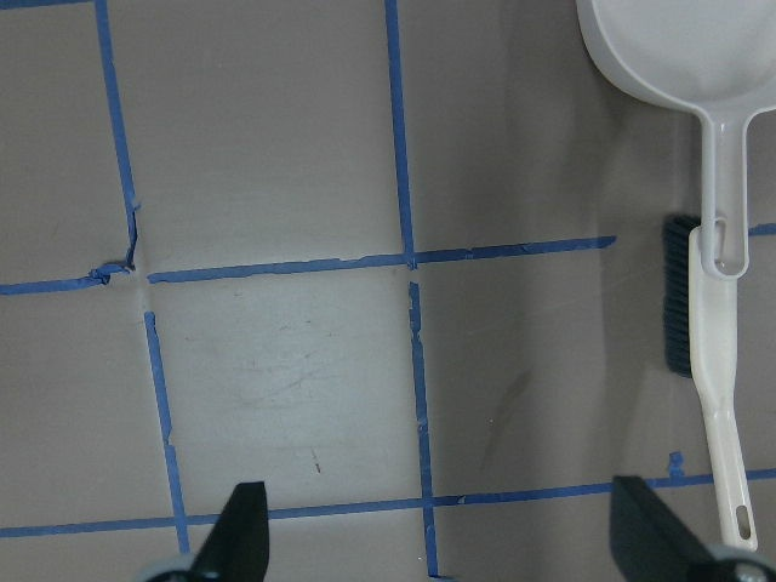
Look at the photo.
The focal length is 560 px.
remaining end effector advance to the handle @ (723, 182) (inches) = 10.9
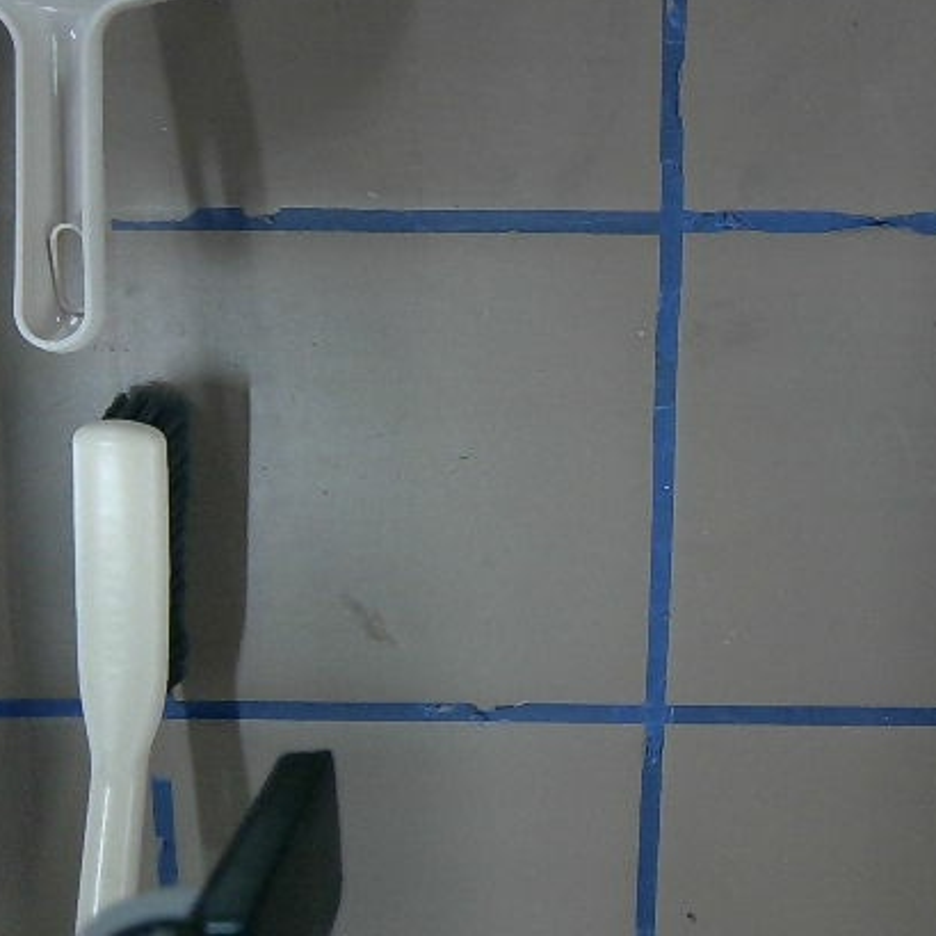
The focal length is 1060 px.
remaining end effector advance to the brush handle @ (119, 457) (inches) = 10.9
